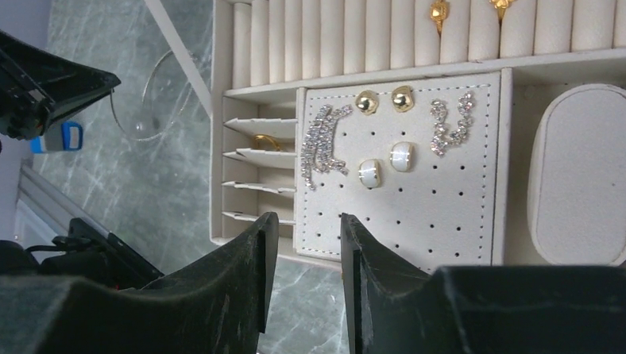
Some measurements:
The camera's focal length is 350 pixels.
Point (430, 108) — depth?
Approximately 0.164 meters.
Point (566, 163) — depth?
Approximately 0.128 meters.
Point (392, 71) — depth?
Approximately 0.171 meters.
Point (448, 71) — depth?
Approximately 0.158 meters.
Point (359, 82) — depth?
Approximately 0.186 meters.
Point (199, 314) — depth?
Approximately 0.063 meters.
